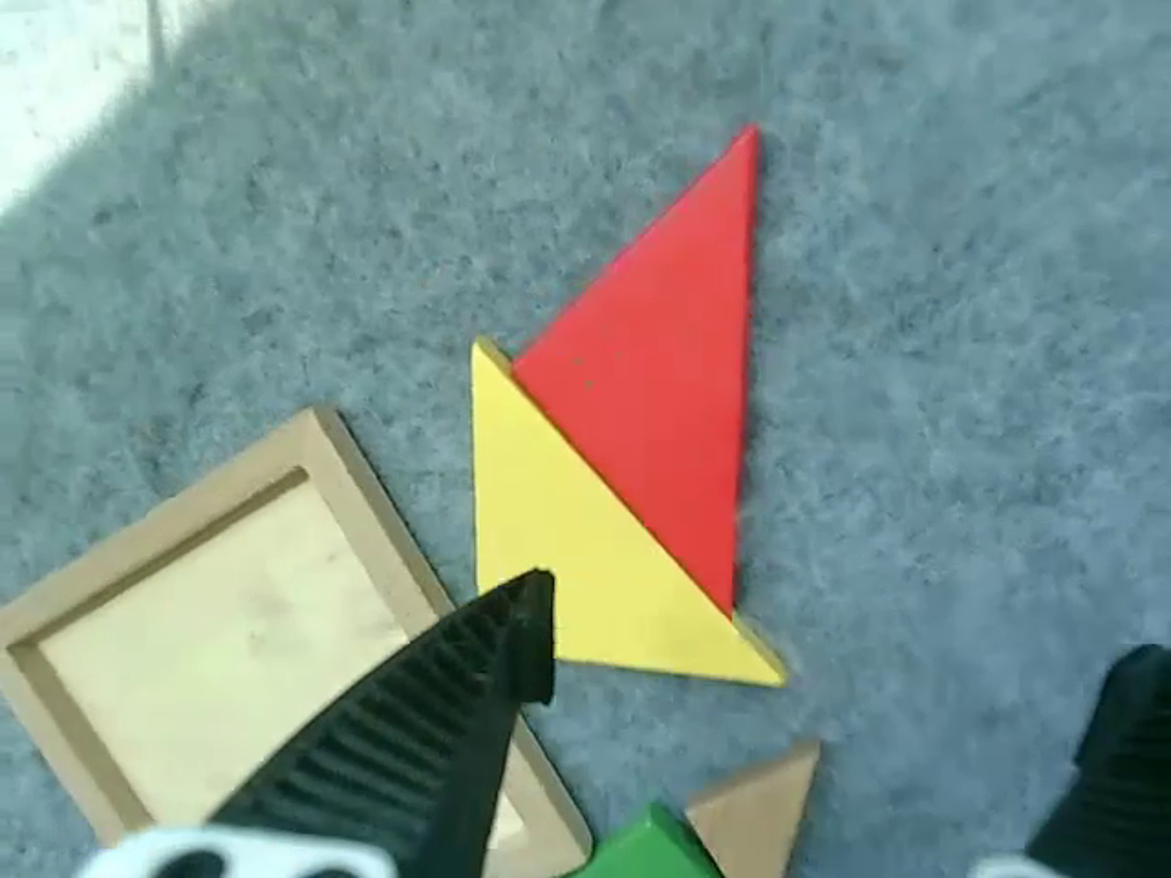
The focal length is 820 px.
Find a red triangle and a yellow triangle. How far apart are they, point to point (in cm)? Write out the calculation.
Red triangle: at (635, 370), depth: about 16.9 cm
Yellow triangle: at (632, 611), depth: about 17.6 cm
Difference across the image: about 5.1 cm
Depth difference = 17.6 - 16.9 = 0.7 cm
Straight-line distance = sqrt(difference across the image^2 + depth difference^2) = sqrt(5.1^2 + 0.7^2) = 5.1 cm
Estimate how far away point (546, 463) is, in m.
0.174
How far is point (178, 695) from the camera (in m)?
0.213
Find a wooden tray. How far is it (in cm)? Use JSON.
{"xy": [176, 653], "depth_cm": 20.9}
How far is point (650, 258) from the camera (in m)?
0.164
